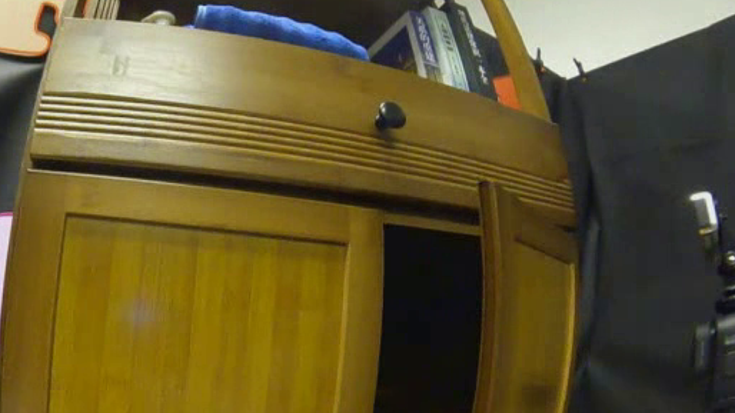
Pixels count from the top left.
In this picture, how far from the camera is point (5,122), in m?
About 0.499m
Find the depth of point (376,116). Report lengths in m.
About 0.386m
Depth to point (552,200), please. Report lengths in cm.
About 48.0cm
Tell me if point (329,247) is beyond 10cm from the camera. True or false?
True
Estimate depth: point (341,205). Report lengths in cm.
About 34.4cm
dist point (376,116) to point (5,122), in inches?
About 21.0in
